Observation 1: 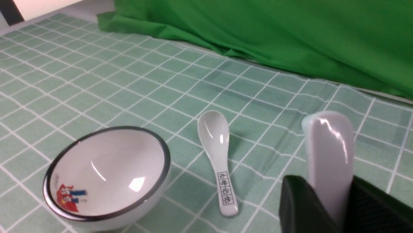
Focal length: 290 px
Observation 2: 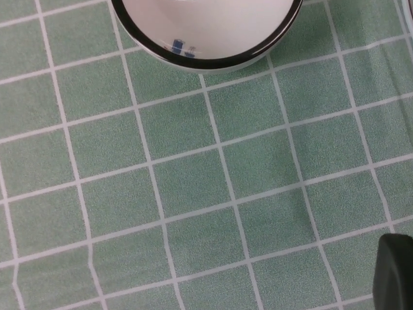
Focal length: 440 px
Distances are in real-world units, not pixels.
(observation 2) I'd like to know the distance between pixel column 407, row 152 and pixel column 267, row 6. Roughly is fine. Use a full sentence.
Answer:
Measured point to point, pixel column 407, row 152 and pixel column 267, row 6 are 13 centimeters apart.
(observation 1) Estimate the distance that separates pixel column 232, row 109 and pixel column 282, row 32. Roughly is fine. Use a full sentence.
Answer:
As the crow flies, pixel column 232, row 109 to pixel column 282, row 32 is 15 centimeters.
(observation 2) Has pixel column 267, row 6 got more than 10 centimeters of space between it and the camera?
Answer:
Yes.
